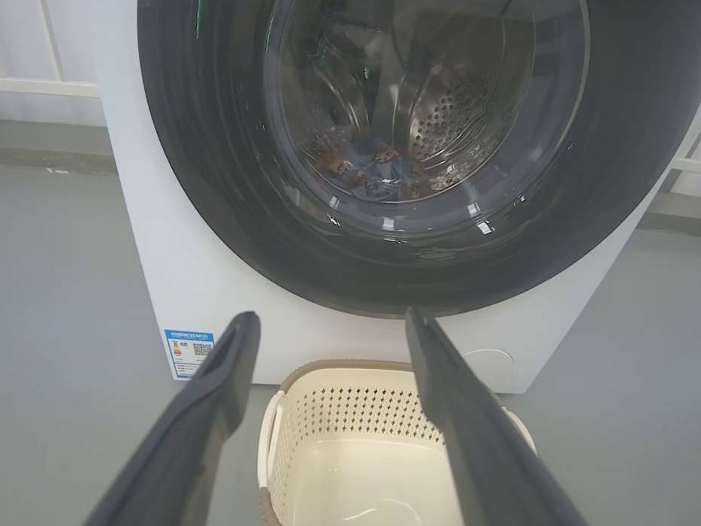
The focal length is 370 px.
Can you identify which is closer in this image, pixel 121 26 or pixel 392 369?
pixel 121 26

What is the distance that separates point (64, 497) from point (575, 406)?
76.0 cm

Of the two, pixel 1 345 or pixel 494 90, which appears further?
pixel 1 345

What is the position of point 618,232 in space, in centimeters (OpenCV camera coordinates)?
(31.2, -3.5, 42.9)

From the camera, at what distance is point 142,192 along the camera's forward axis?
37.7cm

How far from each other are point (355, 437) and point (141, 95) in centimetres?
50.2

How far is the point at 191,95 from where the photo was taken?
0.294 m

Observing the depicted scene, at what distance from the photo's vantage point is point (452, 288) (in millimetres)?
412

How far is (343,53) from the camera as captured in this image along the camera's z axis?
33.2 cm

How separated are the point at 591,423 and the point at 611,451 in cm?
4.9

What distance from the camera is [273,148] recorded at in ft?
1.183

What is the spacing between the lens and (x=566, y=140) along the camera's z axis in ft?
1.126

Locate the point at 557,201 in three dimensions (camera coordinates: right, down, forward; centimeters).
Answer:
(20.4, -6.1, 36.6)

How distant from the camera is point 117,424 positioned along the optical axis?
1.688 ft

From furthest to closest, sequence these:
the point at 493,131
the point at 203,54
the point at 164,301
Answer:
the point at 164,301, the point at 493,131, the point at 203,54

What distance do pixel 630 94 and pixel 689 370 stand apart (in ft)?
2.339

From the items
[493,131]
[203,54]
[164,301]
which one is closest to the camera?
[203,54]

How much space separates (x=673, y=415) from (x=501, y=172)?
597 millimetres

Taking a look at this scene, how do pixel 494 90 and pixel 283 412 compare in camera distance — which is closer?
pixel 494 90

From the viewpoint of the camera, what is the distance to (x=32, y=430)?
1.605ft

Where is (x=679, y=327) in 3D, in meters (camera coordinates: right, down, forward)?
(0.756, 0.148, 0.843)

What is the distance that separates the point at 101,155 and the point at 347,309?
87.6 centimetres

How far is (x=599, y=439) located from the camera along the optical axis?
582 mm
